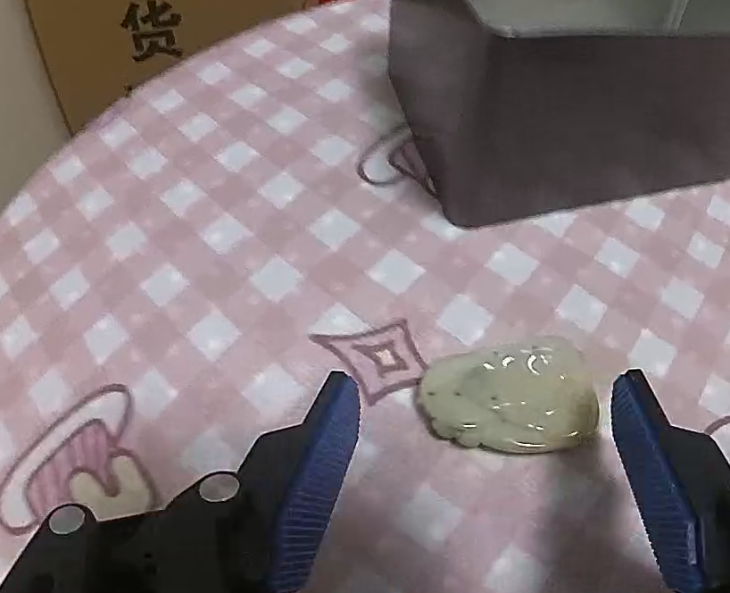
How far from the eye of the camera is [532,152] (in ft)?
0.471

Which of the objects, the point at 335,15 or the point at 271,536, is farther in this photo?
the point at 335,15

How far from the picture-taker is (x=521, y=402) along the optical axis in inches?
5.12

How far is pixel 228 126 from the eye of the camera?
19.6 centimetres

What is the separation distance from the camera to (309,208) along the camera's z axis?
0.567ft

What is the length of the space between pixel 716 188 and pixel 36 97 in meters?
0.972

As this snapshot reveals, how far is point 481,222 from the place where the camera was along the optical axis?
165 millimetres

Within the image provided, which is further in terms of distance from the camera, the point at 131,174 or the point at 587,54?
the point at 131,174

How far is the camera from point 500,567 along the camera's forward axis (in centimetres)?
11.4

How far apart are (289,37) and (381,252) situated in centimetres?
12.7

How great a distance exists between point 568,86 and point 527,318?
0.064m

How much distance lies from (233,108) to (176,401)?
11.6cm

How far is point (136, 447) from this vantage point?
13.2 cm

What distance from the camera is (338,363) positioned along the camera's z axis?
0.144 metres

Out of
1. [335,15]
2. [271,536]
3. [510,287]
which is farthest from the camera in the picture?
[335,15]

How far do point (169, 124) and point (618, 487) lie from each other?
195 millimetres

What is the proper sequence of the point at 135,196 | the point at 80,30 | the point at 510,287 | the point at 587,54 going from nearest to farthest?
the point at 587,54 → the point at 510,287 → the point at 135,196 → the point at 80,30

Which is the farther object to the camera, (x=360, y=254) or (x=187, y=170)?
(x=187, y=170)

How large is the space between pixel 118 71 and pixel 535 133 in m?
0.866

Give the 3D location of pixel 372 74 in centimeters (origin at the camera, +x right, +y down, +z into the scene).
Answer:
(0.1, -8.9, 21.1)

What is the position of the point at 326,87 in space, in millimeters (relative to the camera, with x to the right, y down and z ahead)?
(-18, -81, 207)

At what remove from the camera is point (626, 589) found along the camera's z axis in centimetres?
10.7

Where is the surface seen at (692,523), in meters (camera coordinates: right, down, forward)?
(0.046, 0.036, 0.067)
